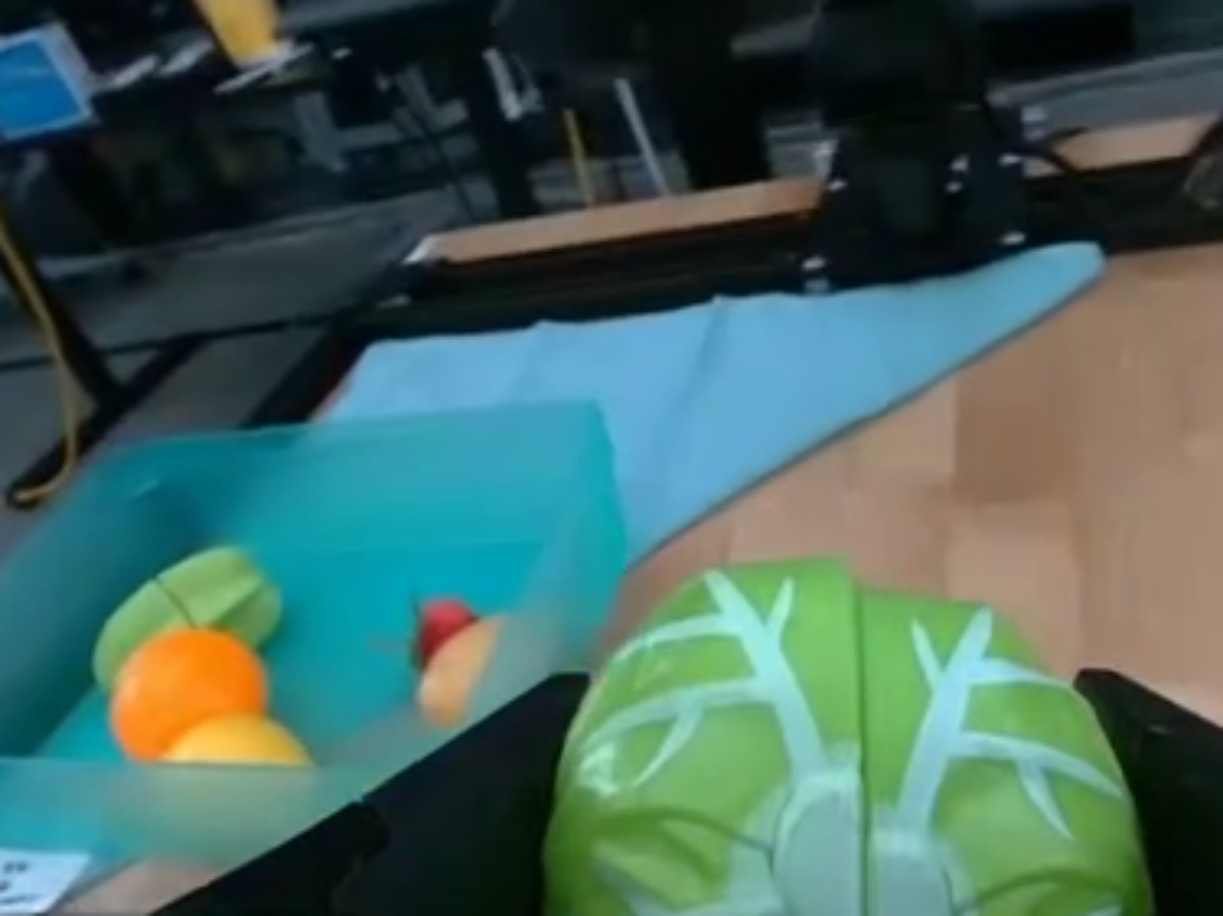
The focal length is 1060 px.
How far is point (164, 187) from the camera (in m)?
3.565
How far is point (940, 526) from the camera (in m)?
0.422
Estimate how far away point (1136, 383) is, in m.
0.465
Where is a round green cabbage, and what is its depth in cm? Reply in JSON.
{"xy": [849, 891], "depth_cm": 7.3}
